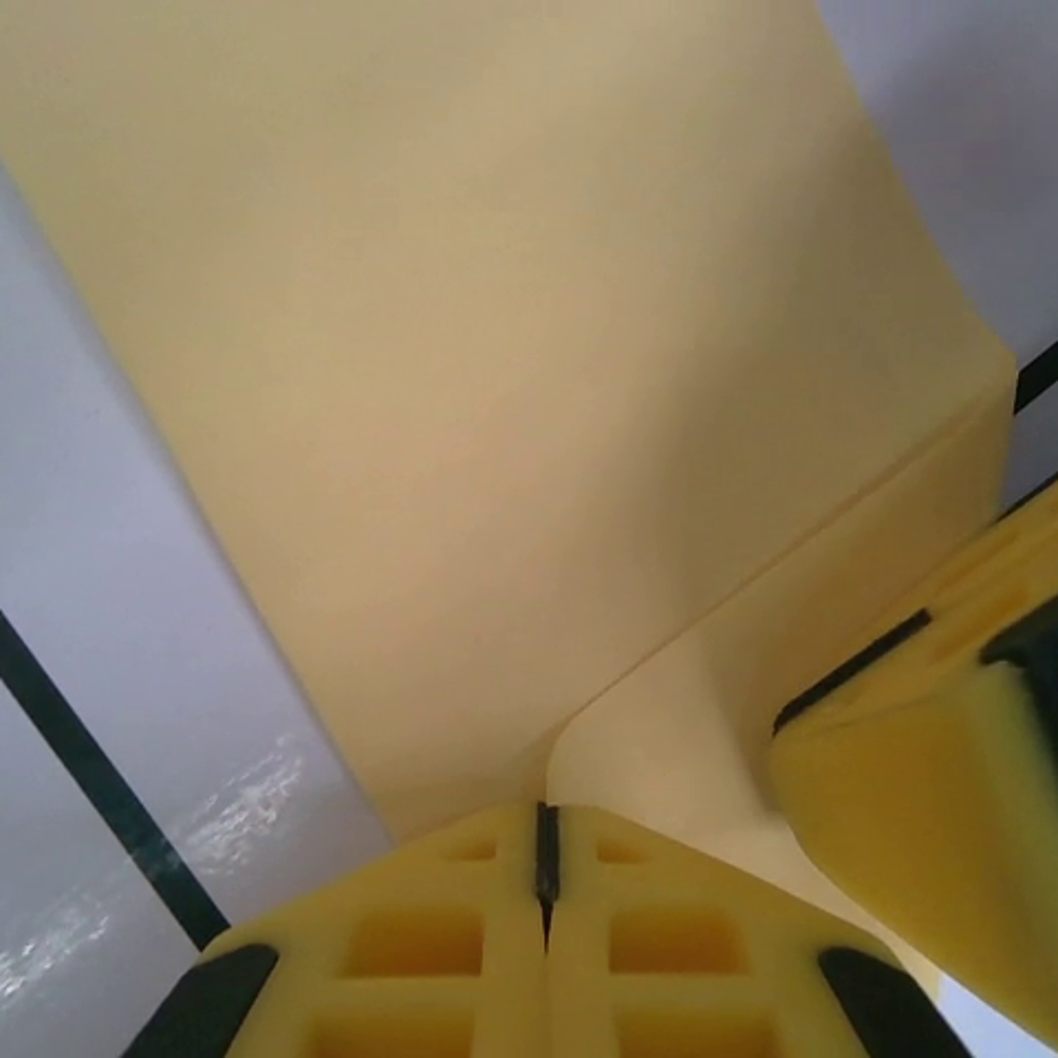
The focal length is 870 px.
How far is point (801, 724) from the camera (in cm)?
9.0
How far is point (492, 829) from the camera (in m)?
0.084
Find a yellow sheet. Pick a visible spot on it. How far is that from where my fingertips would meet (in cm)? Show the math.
Where the fingertips would meet: at (549, 851), depth ≈ 9.4 cm
Yellow sheet: at (519, 318), depth ≈ 10.3 cm
Ahead = object depth - fingertip depth = 10.3 - 9.4 = 0.9 cm
Right of the fingertips ≈ -0.3 cm
Down from the fingertips ≈ -6.0 cm
Straight-line distance = √(ahead² + right² + down²) = √(0.9² + (-0.3)² + (-6.0)²) = 6.1 cm
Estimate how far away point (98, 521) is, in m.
0.094
